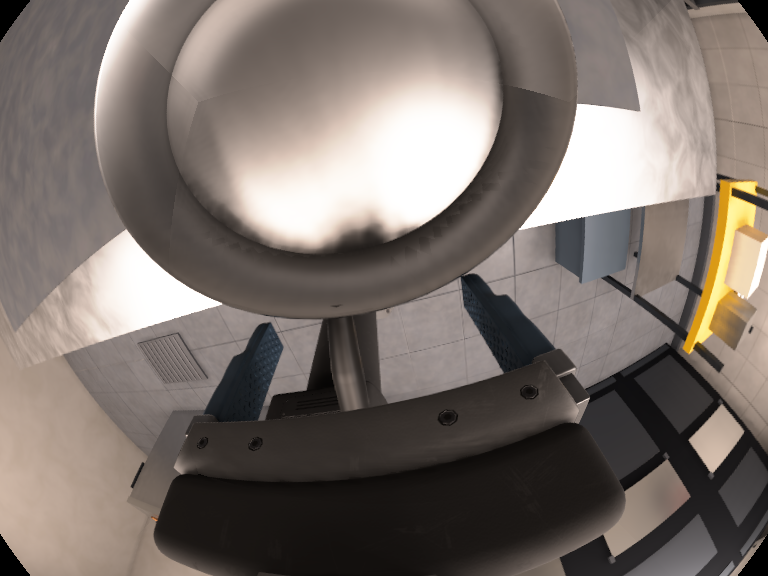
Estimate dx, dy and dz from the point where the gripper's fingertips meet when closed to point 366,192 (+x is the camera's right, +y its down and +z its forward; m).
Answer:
(-0.002, -0.079, 0.023)

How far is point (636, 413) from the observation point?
4.336 ft

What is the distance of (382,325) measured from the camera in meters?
1.324

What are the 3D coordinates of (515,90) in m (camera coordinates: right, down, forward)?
(0.087, -0.131, 0.135)

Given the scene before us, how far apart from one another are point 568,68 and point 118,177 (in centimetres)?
26.8

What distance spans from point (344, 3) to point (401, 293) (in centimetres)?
20.1

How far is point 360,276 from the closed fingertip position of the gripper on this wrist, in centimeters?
2.5

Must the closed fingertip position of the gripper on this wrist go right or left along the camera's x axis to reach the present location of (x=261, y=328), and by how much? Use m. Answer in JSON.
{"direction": "left", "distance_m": 0.060}

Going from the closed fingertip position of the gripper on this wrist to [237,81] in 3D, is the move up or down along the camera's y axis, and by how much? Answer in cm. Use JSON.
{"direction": "up", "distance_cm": 15.8}

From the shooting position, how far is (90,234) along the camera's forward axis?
0.163 metres

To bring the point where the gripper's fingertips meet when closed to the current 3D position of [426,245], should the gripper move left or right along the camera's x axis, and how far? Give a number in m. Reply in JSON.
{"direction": "right", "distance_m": 0.036}

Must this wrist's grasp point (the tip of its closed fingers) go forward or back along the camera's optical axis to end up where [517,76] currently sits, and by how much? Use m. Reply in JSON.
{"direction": "back", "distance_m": 0.026}

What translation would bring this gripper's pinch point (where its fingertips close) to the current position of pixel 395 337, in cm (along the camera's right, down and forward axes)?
(6.8, 23.3, 120.6)

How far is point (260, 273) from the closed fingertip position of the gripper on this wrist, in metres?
0.072

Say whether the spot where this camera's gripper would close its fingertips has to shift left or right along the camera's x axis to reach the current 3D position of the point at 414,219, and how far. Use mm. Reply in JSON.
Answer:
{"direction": "right", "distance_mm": 31}

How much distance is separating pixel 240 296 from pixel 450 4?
24.2 centimetres

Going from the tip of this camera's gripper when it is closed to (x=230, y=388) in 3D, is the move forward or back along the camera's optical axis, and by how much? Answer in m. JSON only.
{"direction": "back", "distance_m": 0.052}

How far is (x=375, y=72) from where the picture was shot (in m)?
0.140

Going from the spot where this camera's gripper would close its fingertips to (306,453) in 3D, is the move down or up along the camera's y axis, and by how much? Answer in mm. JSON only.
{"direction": "down", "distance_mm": 24}

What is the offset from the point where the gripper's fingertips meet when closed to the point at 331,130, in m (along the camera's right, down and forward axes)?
(-0.024, -0.117, 0.003)
